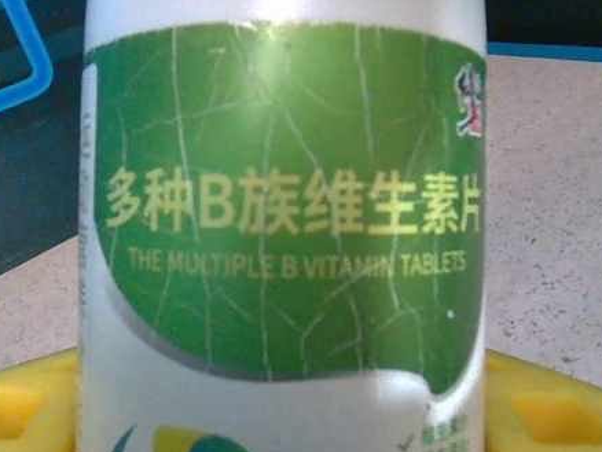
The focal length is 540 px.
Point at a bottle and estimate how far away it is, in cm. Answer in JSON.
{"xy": [283, 180], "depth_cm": 4.7}
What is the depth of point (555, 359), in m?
0.272
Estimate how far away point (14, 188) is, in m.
0.497
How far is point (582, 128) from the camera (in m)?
0.465
